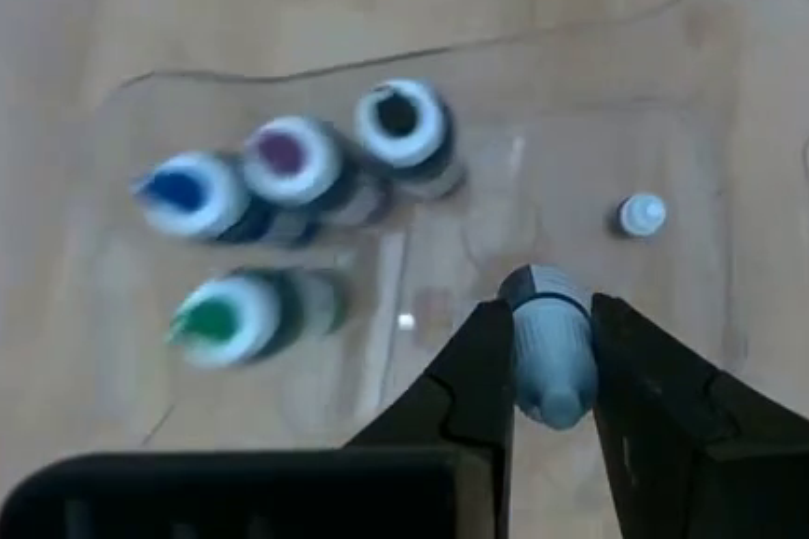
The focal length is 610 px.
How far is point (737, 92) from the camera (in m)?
0.296
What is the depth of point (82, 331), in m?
0.296
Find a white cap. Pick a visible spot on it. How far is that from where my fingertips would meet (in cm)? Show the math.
Where the fingertips would meet: at (543, 314), depth ~ 11.0 cm
White cap: at (642, 209), depth ~ 25.0 cm
Forward = object depth - fingertip depth = 25.0 - 11.0 = 14.0 cm
Right of the fingertips ~ 5.4 cm
Down from the fingertips ~ -1.9 cm
Distance = sqrt(forward**2 + right**2 + down**2) = sqrt(14.0**2 + 5.4**2 + (-1.9)**2) = 15.1 cm
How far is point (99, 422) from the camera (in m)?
0.290
